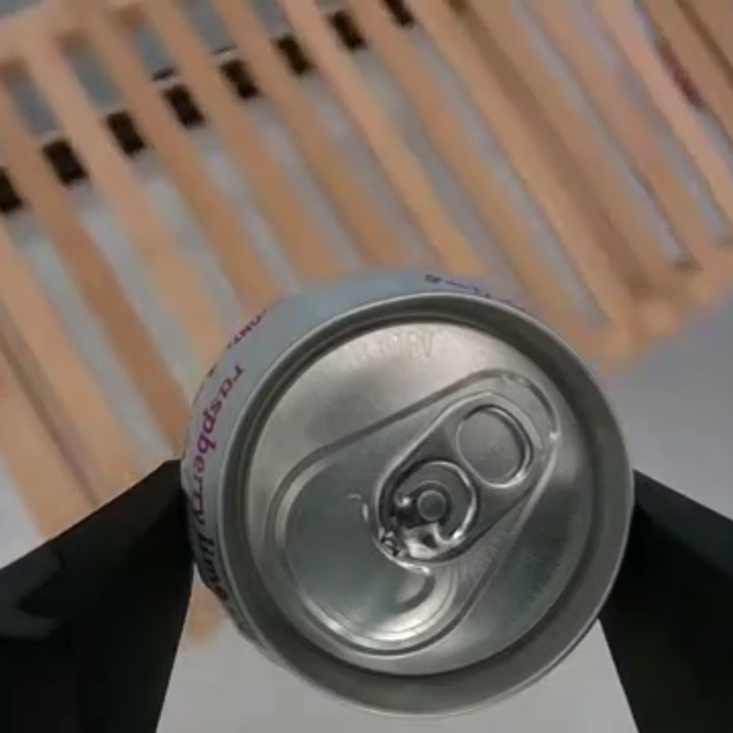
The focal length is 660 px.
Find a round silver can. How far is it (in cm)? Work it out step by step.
Location: (410, 477)
Opposite edges: (200, 387), (608, 591)
Size in pixels = √((608 − 200)² + (591 − 387)²) = 456 px
Real size ≈ 6.1 cm
Distance from the camera = focal length × real size ÷ size in pixels = 660 × 6.1 ÷ 456 = 8.8 cm
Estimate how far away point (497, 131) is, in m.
0.29
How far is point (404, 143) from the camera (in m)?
0.29
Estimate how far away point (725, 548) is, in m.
0.07
